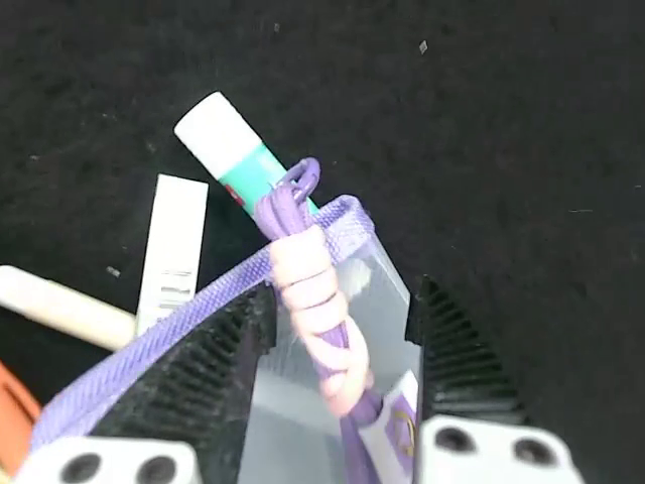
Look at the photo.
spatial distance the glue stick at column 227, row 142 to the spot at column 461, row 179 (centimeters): 9.0
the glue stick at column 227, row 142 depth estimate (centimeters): 14.7
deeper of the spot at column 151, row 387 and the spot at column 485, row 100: spot at column 485, row 100
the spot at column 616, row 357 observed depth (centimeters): 19.5
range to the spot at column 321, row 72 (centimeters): 16.4
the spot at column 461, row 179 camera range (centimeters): 17.8
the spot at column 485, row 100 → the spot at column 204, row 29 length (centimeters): 10.7
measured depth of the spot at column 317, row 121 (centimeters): 16.5
